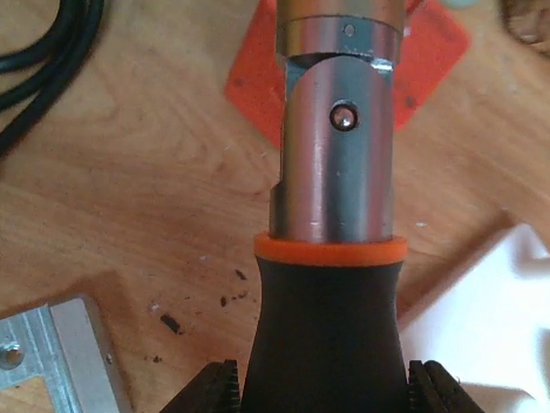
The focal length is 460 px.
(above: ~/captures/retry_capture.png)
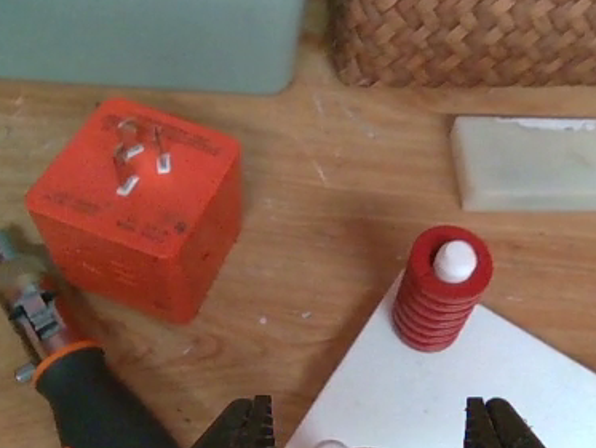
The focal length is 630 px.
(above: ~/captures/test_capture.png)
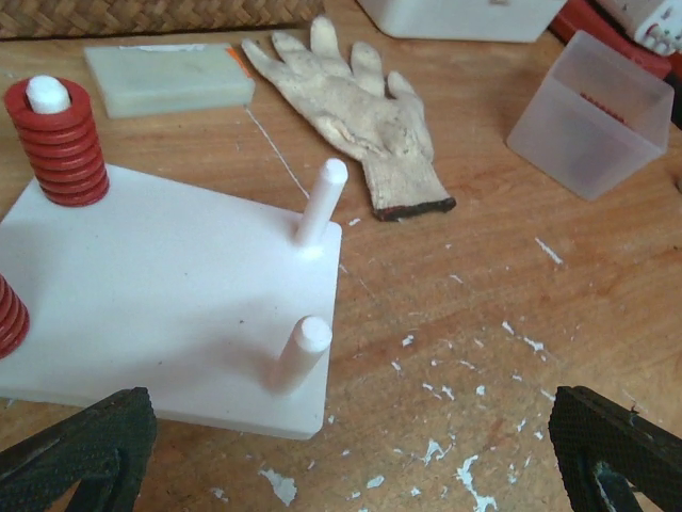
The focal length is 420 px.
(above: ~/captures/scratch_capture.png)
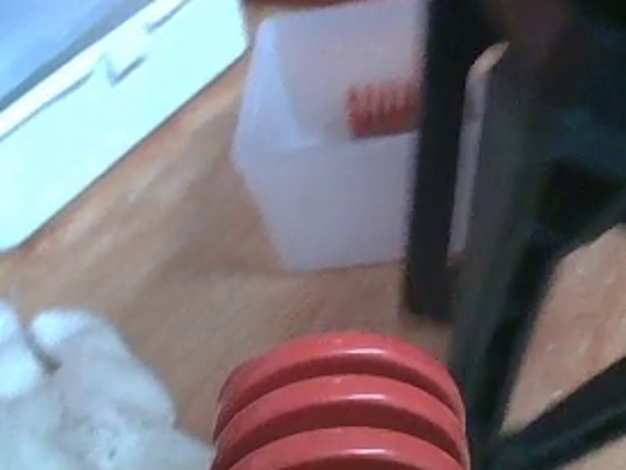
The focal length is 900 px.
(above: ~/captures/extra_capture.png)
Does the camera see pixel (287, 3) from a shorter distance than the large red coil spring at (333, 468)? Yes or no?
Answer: no
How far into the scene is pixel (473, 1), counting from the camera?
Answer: Pixel (473, 1) lies at roughly 0.157m from the camera.
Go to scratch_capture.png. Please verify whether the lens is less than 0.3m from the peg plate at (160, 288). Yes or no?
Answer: yes
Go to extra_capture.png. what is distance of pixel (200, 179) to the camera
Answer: In camera coordinates, pixel (200, 179) has a depth of 0.519m.
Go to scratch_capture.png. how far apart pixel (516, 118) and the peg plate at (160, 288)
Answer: The distance from pixel (516, 118) to the peg plate at (160, 288) is 0.374m.
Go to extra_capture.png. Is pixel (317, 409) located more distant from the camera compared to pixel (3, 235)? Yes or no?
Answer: no
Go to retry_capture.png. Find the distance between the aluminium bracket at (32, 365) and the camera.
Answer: As far as I can tell, the aluminium bracket at (32, 365) is 0.141m from the camera.
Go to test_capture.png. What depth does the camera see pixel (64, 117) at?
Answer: Relative to the camera, pixel (64, 117) sits at a depth of 0.326m.
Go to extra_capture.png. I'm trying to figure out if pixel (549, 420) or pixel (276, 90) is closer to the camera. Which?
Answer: Between pixel (549, 420) and pixel (276, 90), the one more in the foreground is pixel (549, 420).
